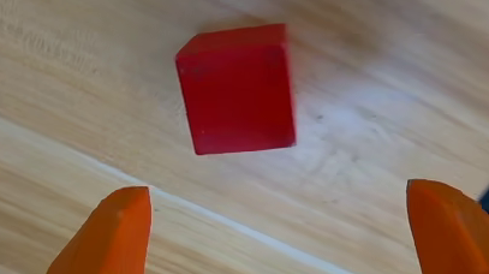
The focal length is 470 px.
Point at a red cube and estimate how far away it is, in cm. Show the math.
Location: (233, 71)
Endpoints: (184, 97), (290, 84)
Size in pixels = sqrt((290 - 184)**2 + (97 - 84)**2) = 107 px
Physical size ~ 3.8 cm
Depth = focal length * physical size / size in pixels = 470 * 3.8 / 107 = 16.7 cm
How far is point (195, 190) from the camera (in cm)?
23.8
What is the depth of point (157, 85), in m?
0.215
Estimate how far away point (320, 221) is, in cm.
24.1
